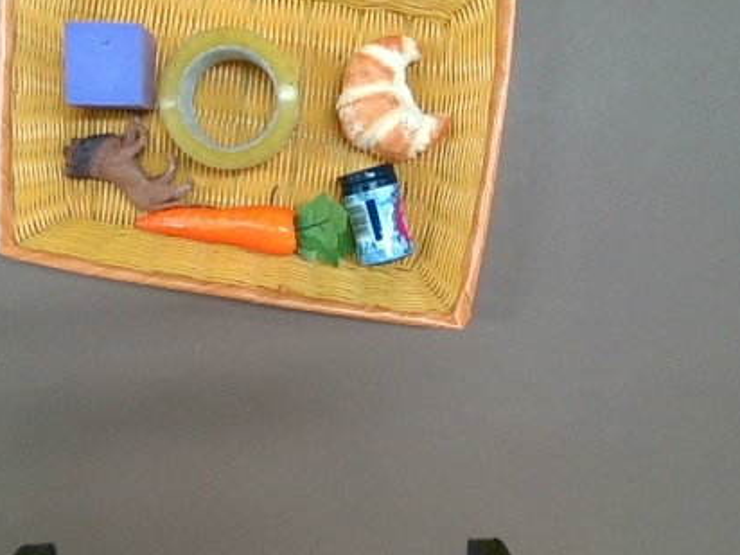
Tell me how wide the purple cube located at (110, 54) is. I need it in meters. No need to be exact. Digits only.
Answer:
0.07
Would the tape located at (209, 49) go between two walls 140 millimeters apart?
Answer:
Yes.
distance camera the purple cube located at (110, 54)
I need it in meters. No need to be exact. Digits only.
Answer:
0.54
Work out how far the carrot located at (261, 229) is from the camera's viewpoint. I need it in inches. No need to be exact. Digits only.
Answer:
23
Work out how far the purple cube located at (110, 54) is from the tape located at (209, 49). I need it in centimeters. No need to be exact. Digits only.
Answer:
8
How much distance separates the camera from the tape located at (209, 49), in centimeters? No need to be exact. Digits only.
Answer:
55
